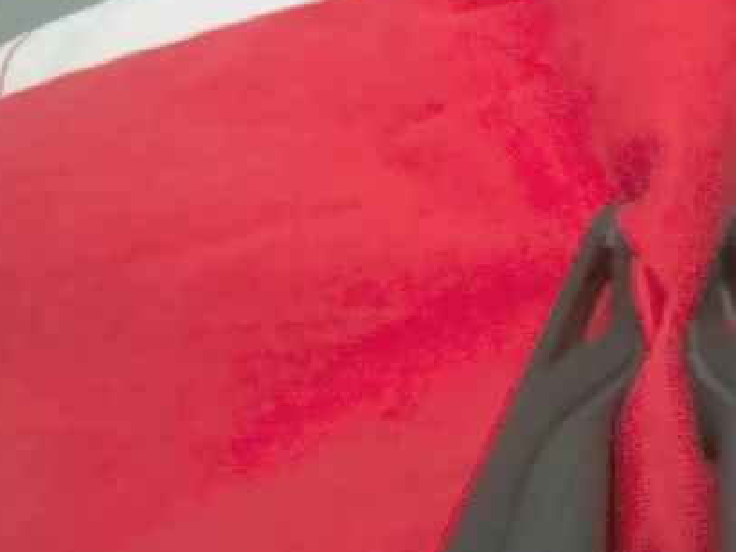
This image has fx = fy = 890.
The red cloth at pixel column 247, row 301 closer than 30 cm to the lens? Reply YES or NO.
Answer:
YES
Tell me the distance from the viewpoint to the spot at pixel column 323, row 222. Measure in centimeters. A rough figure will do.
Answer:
The camera is 13 cm from the spot at pixel column 323, row 222.
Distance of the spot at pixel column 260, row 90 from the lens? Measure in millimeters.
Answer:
I'd estimate 134 mm.
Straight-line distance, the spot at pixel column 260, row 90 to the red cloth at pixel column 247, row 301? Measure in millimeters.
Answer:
Just about 30 mm.
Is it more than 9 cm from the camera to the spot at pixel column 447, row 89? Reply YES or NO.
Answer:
YES
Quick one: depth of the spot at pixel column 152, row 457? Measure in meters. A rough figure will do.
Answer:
Looks like 0.14 m.
